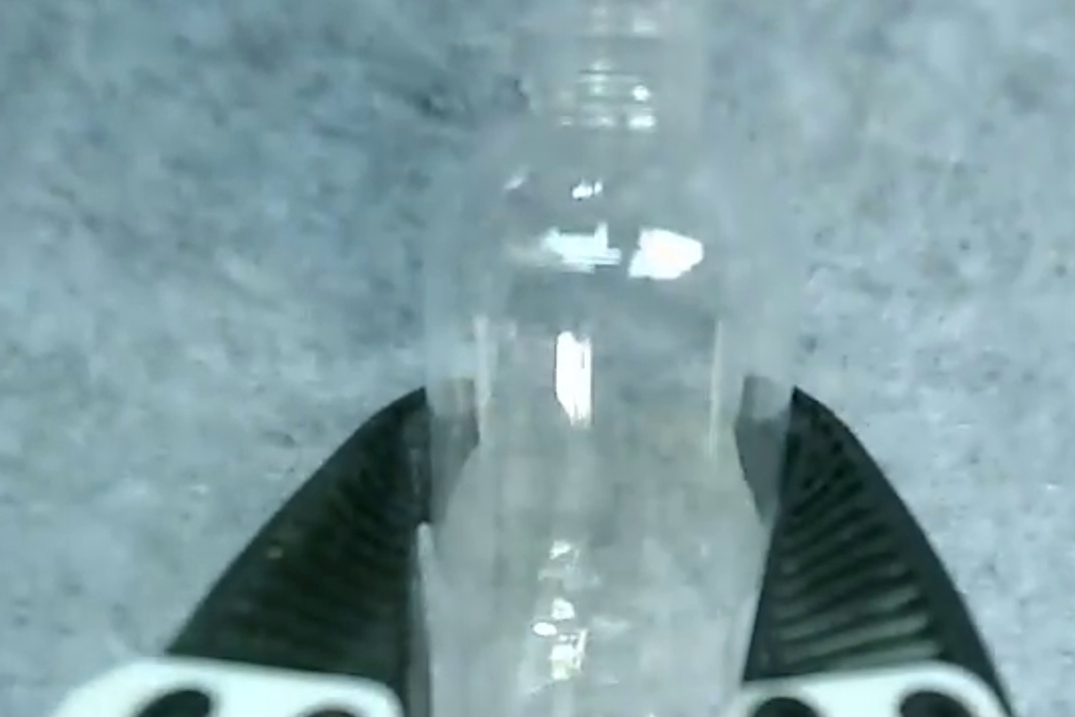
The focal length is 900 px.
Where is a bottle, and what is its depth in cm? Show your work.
Location: (613, 285)
Endpoints: (429, 343), (793, 343)
Span in the image = 793 − 429 = 364 px
True span ≈ 5.2 cm
Distance = focal length × true span ÷ span in the image = 900 × 5.2 ÷ 364 = 12.9 cm
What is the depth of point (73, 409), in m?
0.13
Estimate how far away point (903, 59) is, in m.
0.12
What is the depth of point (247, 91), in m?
0.12
